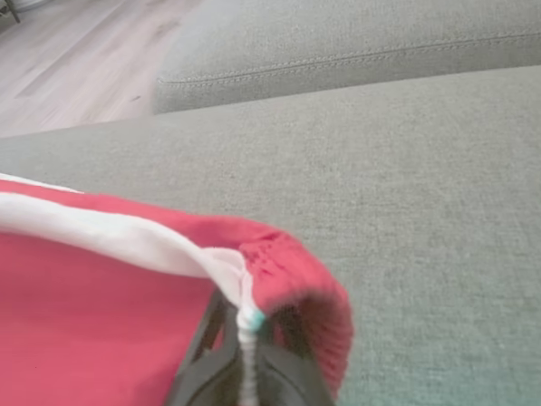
What's the z-distance of the point at x=77, y=144 from the camera, in cm? Answer in JSON. Answer: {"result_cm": 33}
What's the z-distance of the point at x=66, y=76 from the camera, in cm? Answer in JSON. Answer: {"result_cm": 171}
What's the z-distance of the point at x=323, y=223 from the camera, in cm? Answer in JSON. Answer: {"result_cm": 19}
What's the z-distance of the point at x=266, y=377 from the camera, in cm? Answer in JSON. Answer: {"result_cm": 7}
What's the z-distance of the point at x=411, y=169 from the camera, in cm? Answer in JSON. Answer: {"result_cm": 21}
What's the z-distance of the point at x=52, y=269 from the camera, in cm? Answer in JSON. Answer: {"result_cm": 14}
Looking at this photo, what's the depth of the point at x=16, y=263, in cm? Answer in JSON. Answer: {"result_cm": 14}
